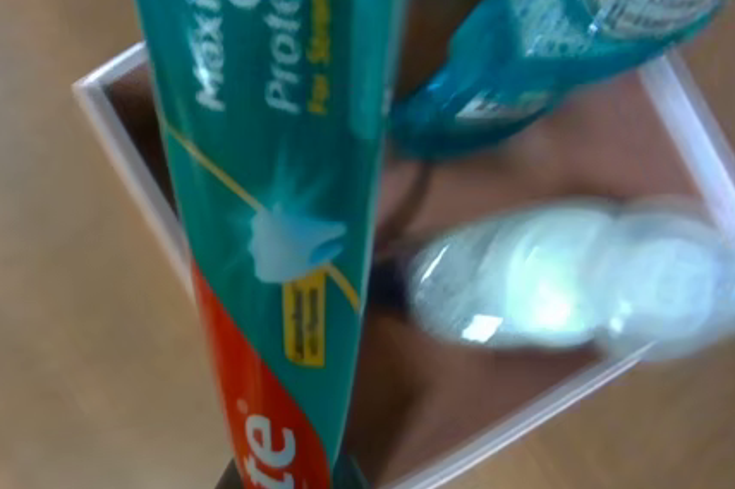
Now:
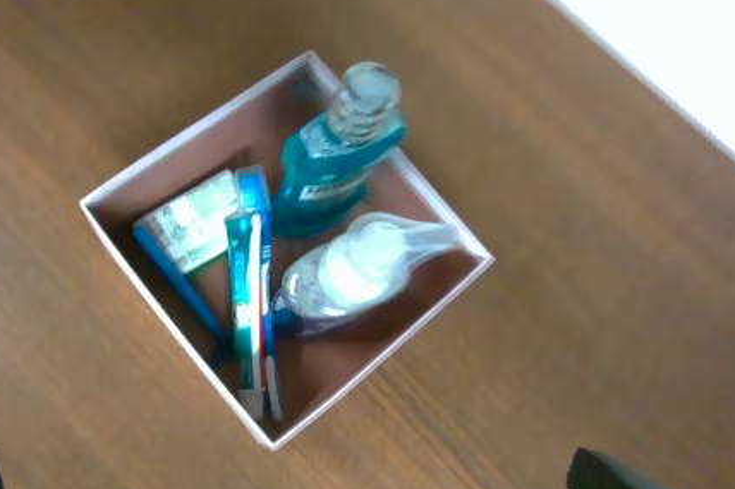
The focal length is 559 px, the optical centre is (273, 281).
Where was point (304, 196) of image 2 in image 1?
[466, 113]
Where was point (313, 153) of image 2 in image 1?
[525, 48]
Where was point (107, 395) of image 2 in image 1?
[121, 360]
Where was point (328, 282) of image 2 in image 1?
[500, 297]
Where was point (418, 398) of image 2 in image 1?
[554, 425]
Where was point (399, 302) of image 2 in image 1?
hidden
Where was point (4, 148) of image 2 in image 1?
out of view
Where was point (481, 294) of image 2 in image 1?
hidden
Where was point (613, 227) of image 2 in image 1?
out of view
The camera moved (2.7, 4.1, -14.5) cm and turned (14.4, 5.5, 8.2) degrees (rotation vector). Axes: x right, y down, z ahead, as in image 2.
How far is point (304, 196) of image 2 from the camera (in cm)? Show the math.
Match in image 1: (466, 113)
Lens distortion: small
With the camera's turn undone = (466, 113) rotated by (-14.4, -5.5, -8.2) degrees = (386, 240)
Shift in x = 386 - 304 = 82 px
Pixels from centre = 386 - 273 = 113 px
Depth = (focal length * move right - pixels from centre * move ahead) / shift = (559 * 2.7 - 113 * (-14.5)) / 82 = (1509.3 - (-1638.5)) / 82 = 3147.8 / 82 = 38.4 cm
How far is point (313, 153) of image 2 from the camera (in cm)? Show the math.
Match in image 1: (525, 48)
Lens distortion: small
With the camera's turn undone = (525, 48) rotated by (-14.4, -5.5, -8.2) degrees = (425, 179)
Shift in x = 425 - 313 = 112 px
Pixels from centre = 425 - 273 = 152 px
Depth = (focal length * move right - pixels from centre * move ahead) / shift = (559 * 2.7 - 152 * (-14.5)) / 112 = (1509.3 - (-2204)) / 112 = 3713.3 / 112 = 33.2 cm
